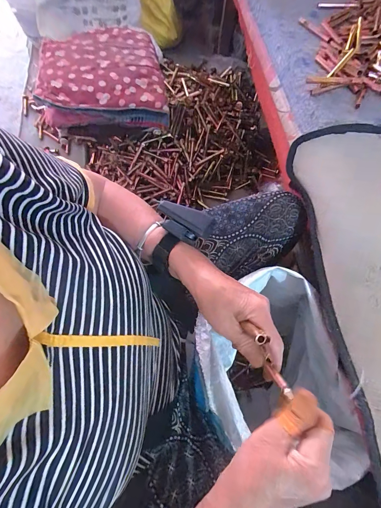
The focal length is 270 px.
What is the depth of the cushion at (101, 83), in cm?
79.5
